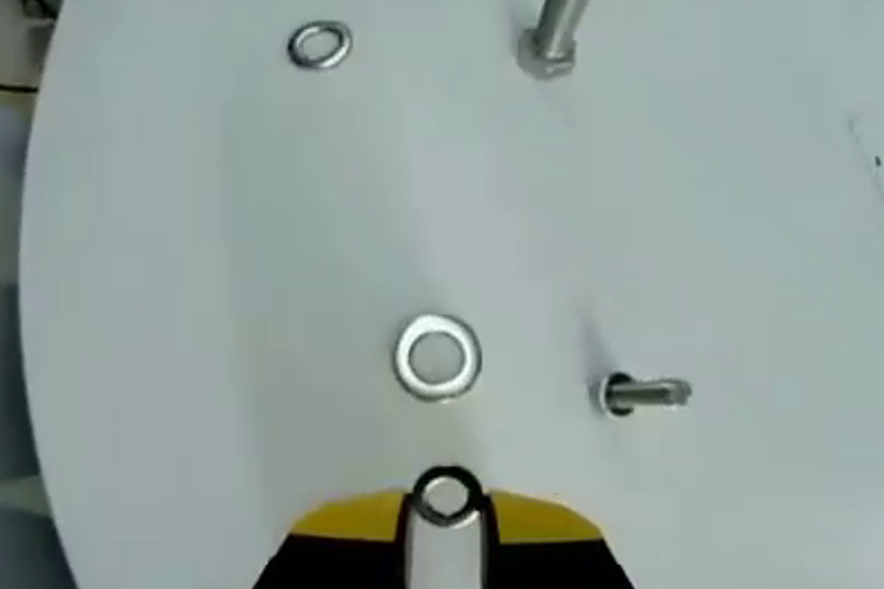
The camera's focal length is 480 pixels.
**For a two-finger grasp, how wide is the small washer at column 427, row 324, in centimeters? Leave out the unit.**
3

